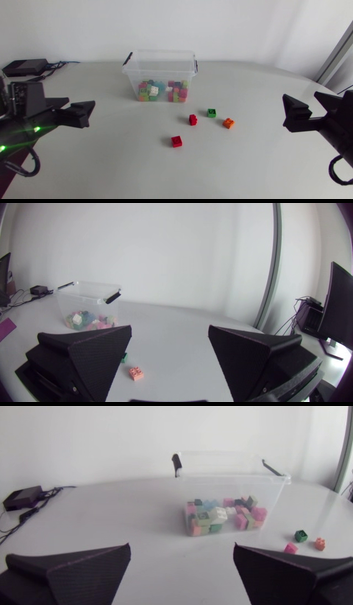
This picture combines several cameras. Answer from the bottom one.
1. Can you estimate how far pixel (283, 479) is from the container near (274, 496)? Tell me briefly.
The distance separating the container near (274, 496) and pixel (283, 479) is roughly 5.6 cm.
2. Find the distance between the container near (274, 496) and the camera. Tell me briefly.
Along the camera's viewing axis, the container near (274, 496) is 37.0 cm out.
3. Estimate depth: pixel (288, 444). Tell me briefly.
From the lens, pixel (288, 444) is about 74.8 cm away.
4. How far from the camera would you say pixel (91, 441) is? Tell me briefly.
From where the picture was taken, pixel (91, 441) is about 60.9 cm away.
